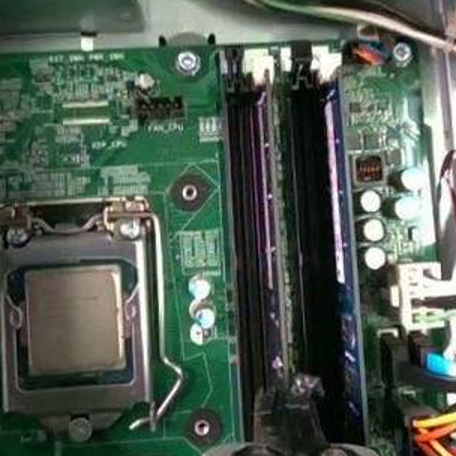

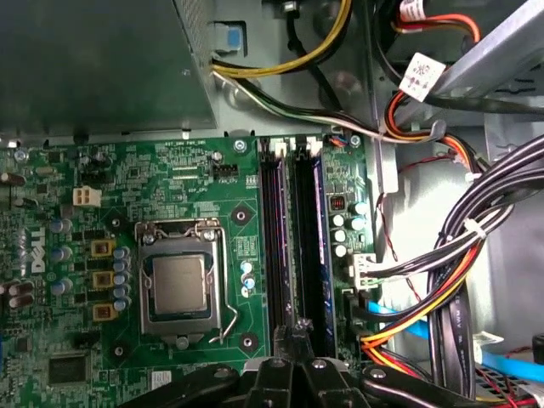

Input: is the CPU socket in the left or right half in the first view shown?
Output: left
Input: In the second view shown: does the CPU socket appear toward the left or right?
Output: left
